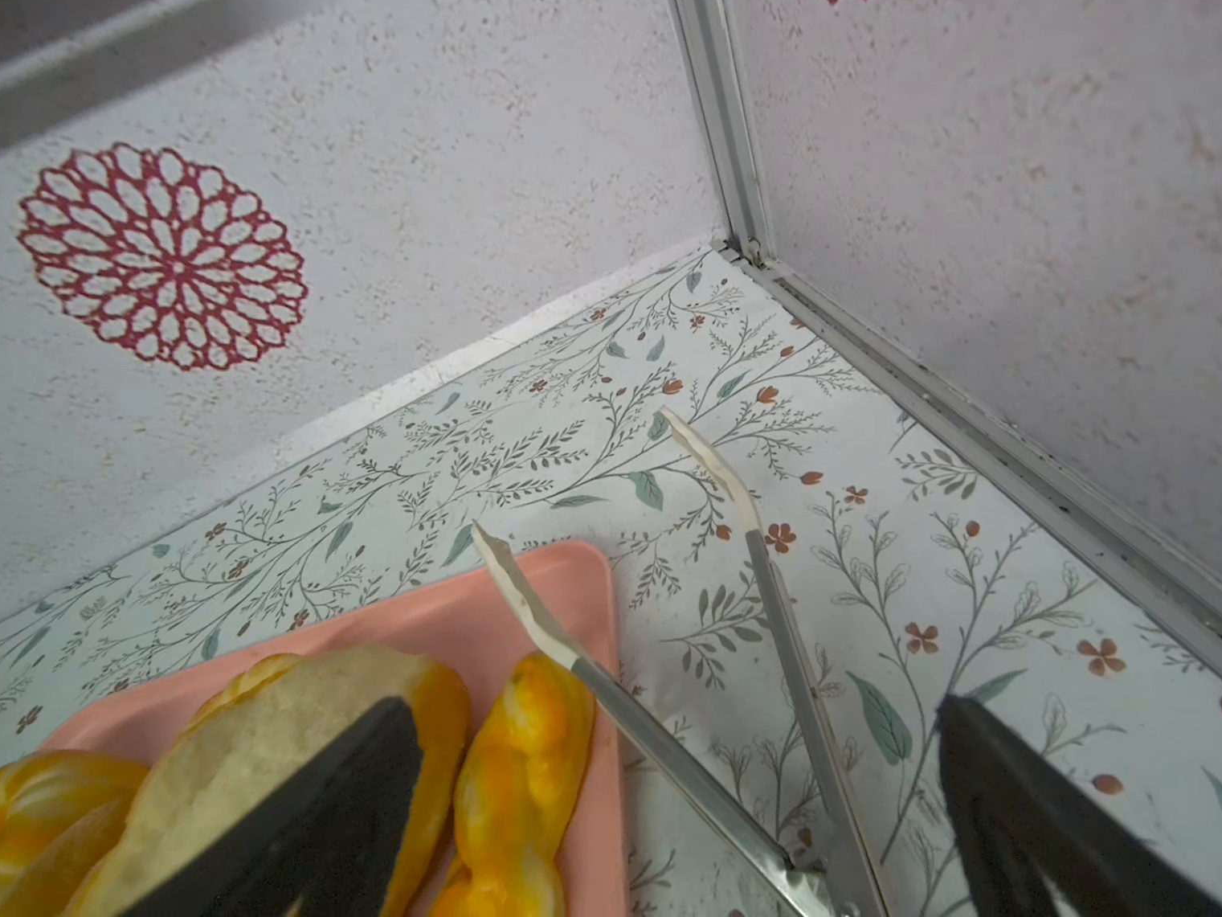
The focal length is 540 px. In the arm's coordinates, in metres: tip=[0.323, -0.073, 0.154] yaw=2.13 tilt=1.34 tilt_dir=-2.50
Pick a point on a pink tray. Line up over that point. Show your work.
Pink tray: at (447, 620)
Spot straight below the gripper: (814, 903)
Offset right in the image ≈ -0.184 m
Offset up in the image ≈ 0.128 m
Image right, in the arm's axes = (cos(yaw), sin(yaw)) = (cos(2.13), sin(2.13)) = (-0.531, 0.848)
Image up, in the arm's axes = (-sin(yaw), cos(yaw)) = (-0.848, -0.531)
Move = offset right · image right + offset up · image up = -0.184 · (-0.531, 0.848) + 0.128 · (-0.848, -0.531) = (-0.011, -0.224) m
New position = tip + move = (0.323, -0.073) + (-0.011, -0.224) = (0.312, -0.297) m
Distance to move = √((-0.011)² + (-0.224)²) = 0.224 m
Lined up before the move (within 0.02 m)? 0.224 ≥ 0.02, so no
